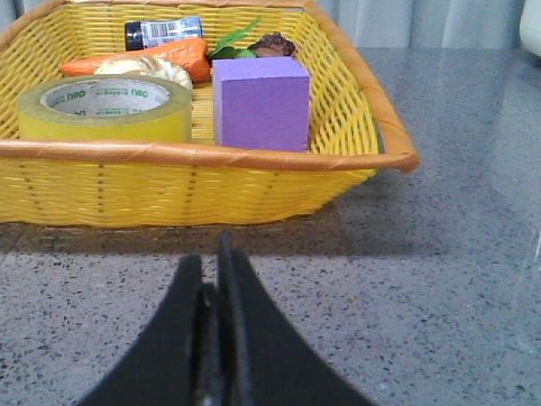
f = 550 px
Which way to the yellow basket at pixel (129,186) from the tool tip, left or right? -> left
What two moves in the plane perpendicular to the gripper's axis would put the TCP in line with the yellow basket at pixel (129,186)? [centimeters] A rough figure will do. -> 4 cm to the left / 5 cm down
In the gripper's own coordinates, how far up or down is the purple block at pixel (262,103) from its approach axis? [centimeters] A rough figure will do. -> 3 cm down
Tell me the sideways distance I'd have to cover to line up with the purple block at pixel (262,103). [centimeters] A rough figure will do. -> 3 cm to the right
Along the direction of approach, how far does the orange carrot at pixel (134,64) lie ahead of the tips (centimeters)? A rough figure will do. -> 35 cm
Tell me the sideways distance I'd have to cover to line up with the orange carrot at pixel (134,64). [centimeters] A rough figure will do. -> 6 cm to the left
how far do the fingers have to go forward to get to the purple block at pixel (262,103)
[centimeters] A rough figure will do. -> 25 cm
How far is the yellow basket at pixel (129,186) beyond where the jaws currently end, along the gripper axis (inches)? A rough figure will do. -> 6 in
